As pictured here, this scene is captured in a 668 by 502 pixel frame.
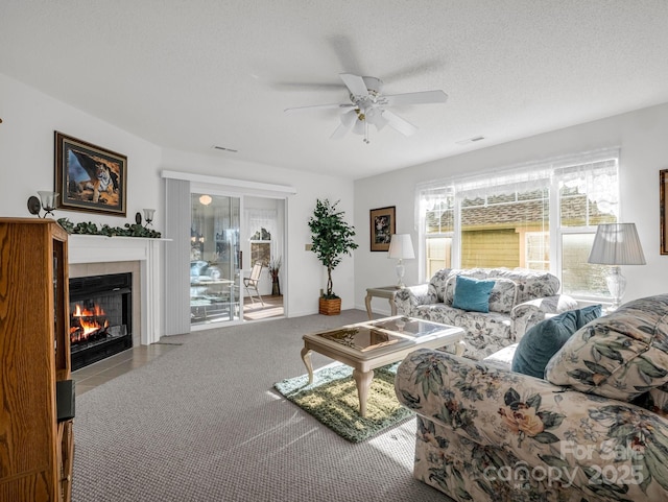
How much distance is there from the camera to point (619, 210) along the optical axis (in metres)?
3.28

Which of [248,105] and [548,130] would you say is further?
[548,130]

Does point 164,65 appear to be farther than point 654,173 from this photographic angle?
No

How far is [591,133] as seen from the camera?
11.3 feet

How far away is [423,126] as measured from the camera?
3551 mm

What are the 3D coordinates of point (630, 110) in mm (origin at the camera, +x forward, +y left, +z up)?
(3156, -2834, 1345)

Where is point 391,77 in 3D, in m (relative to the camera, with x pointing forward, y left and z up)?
(2.52, -0.44, 1.32)

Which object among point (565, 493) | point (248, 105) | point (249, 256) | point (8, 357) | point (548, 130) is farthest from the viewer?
point (249, 256)

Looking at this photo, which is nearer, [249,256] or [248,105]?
[248,105]

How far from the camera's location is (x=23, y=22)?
6.28 feet

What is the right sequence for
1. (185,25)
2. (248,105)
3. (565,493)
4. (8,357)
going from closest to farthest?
(8,357) < (565,493) < (185,25) < (248,105)

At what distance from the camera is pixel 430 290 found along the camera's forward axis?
4.20m

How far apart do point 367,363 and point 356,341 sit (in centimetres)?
35

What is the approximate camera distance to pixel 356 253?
250 inches

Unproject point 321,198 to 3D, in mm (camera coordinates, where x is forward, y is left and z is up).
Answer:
(5977, 217, 943)

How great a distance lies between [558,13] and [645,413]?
203 centimetres

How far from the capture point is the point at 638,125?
10.3 ft

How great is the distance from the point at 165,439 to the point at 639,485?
2224 mm

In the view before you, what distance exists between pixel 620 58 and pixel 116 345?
518 centimetres

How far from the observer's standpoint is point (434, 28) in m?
1.97

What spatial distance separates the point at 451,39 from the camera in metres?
2.07

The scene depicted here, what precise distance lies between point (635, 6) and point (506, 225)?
8.81ft

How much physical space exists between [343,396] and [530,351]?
151 centimetres
